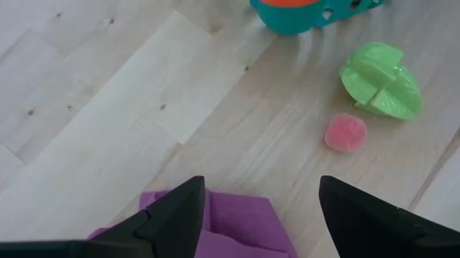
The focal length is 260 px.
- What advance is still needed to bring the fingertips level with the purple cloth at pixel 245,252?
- ~5.0cm
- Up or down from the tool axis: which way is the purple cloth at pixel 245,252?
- down
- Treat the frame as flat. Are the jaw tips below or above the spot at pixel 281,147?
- below
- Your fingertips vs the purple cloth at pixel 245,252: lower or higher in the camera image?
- higher
